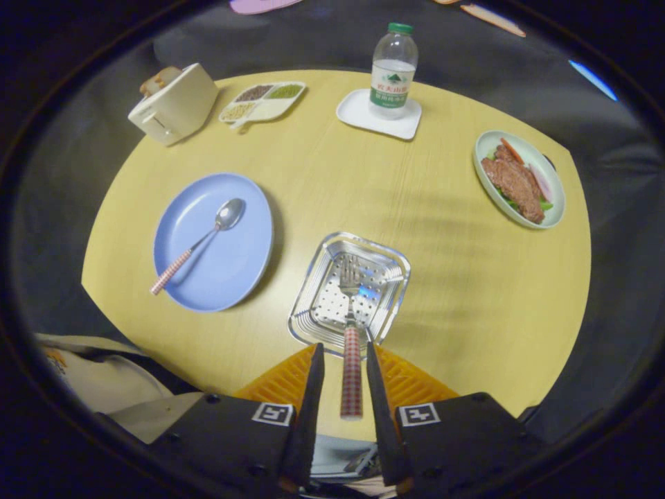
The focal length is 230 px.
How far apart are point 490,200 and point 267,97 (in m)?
0.473

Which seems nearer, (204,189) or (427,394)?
(427,394)

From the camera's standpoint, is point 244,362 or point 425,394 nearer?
point 425,394

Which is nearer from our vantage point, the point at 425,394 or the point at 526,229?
the point at 425,394

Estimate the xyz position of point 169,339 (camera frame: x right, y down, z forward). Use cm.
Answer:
(-30.0, 17.9, 29.7)

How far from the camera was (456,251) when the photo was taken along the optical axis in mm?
277

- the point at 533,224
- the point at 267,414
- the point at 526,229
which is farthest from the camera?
the point at 526,229

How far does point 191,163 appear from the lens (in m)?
0.349

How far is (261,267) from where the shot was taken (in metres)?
0.264

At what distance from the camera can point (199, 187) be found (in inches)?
11.76

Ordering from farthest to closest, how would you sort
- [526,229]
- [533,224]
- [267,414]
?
[526,229]
[533,224]
[267,414]

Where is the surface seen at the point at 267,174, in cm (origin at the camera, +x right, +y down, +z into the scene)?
(-10.1, -13.3, 32.3)

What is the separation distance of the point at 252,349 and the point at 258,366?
3.1cm

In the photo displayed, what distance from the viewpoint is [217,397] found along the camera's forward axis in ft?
0.215

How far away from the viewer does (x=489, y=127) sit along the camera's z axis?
312 mm

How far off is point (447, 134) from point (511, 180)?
147 mm

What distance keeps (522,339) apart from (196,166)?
669 millimetres

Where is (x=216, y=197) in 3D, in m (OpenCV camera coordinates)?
(-0.181, -0.092, 0.312)

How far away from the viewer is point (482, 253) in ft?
0.893

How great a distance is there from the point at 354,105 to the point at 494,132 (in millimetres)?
261

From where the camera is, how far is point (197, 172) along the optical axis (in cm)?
34.2

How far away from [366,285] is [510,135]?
16.31 inches

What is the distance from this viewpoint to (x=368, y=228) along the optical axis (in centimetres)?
29.4
